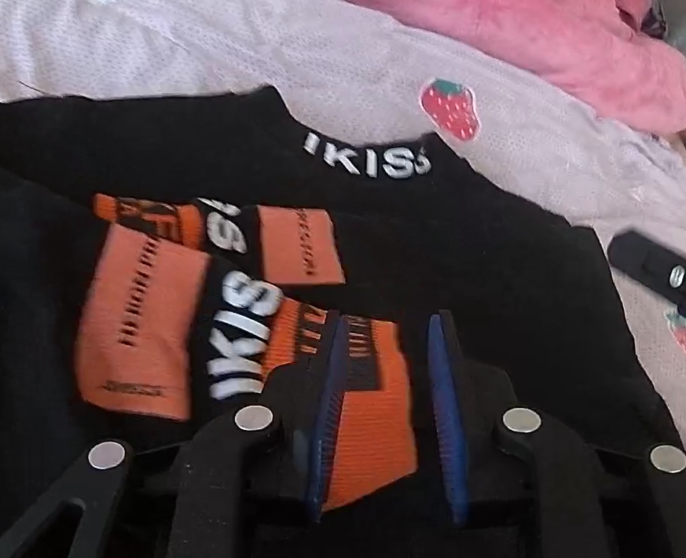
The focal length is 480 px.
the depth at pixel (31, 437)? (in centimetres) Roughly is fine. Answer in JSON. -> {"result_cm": 13}
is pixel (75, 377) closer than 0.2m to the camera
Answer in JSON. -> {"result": true}
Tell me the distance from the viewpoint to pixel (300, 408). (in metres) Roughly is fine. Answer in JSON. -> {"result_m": 0.09}
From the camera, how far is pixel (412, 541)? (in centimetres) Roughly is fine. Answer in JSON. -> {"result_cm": 17}
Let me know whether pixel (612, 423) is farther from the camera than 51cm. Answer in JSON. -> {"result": false}
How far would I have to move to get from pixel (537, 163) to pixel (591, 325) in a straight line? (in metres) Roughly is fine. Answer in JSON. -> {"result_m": 0.18}
